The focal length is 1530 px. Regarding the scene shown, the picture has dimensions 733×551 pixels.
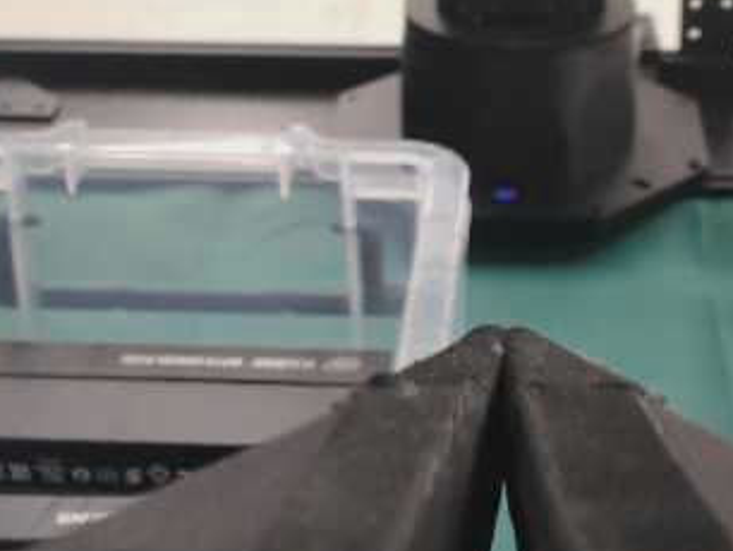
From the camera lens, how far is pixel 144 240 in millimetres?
505

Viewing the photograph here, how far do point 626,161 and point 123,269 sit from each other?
0.33 meters

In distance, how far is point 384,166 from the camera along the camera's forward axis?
47.8cm

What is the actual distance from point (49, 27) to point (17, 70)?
1576 millimetres

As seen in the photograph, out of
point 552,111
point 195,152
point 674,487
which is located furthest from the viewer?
point 552,111

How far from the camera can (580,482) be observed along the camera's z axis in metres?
0.08

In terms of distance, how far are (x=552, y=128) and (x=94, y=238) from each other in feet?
0.96

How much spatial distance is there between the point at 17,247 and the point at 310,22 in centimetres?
198.0

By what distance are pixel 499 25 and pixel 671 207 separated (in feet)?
0.41

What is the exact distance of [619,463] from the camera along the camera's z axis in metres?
0.09

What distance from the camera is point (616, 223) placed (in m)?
0.73

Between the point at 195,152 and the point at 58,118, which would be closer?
the point at 195,152

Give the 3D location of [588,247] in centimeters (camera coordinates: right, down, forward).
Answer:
(10.6, -1.3, 72.6)

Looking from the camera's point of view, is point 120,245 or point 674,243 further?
point 674,243

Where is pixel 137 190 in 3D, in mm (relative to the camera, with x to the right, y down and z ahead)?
(-73, -27, 496)

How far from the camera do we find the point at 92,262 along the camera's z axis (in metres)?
0.51

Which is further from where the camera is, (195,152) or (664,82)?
(664,82)

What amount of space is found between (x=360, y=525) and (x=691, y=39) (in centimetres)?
83.4

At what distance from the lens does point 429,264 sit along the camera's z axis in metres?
0.42

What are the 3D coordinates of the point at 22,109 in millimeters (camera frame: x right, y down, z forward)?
(-192, -93, 872)

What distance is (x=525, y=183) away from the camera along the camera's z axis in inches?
29.13

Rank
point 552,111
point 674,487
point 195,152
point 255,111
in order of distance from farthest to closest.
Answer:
1. point 255,111
2. point 552,111
3. point 195,152
4. point 674,487

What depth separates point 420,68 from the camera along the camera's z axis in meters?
0.74
